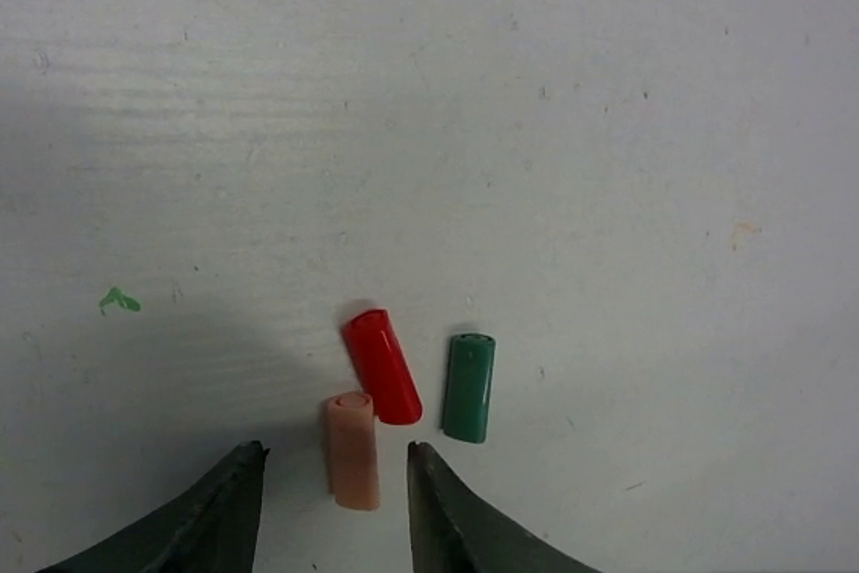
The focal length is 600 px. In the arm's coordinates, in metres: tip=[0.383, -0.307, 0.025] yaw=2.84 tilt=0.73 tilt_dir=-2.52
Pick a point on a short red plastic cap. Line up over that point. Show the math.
Short red plastic cap: pixel (371, 341)
Going straight down, the gripper lands at: (323, 435)
Gap right in the picture ≈ 0.011 m
Gap up in the picture ≈ 0.025 m
Picture right, in the arm's axes = (cos(yaw), sin(yaw)) = (cos(2.84), sin(2.84)) = (-0.955, 0.297)
Picture up, in the arm's axes = (-sin(yaw), cos(yaw)) = (-0.297, -0.955)
Move = gap right * picture right + gap up * picture up = 0.011 * (-0.955, 0.297) + 0.025 * (-0.297, -0.955) = (-0.018, -0.021) m
Target = tip + move = (0.383, -0.307) + (-0.018, -0.021) = (0.365, -0.328) m
Length of the move = sqrt((-0.018)^2 + (-0.021)^2) = 0.028 m
Already lined up (within 0.02 m)? 0.028 >= 0.02, so no
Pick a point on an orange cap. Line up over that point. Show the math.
Orange cap: pixel (351, 455)
Going straight down, the gripper lands at: (323, 435)
Gap right in the picture ≈ 0.006 m
Gap up in the picture ≈ -0.005 m
Picture right, in the arm's axes = (cos(yaw), sin(yaw)) = (cos(2.84), sin(2.84)) = (-0.955, 0.297)
Picture up, in the arm's axes = (-sin(yaw), cos(yaw)) = (-0.297, -0.955)
Move = gap right * picture right + gap up * picture up = 0.006 * (-0.955, 0.297) + (-0.005) * (-0.297, -0.955) = (-0.004, 0.007) m
Target = tip + move = (0.383, -0.307) + (-0.004, 0.007) = (0.379, -0.300) m
Length of the move = sqrt((-0.004)^2 + 0.007^2) = 0.008 m
Already lined up (within 0.02 m)? 0.008 < 0.02, so yes
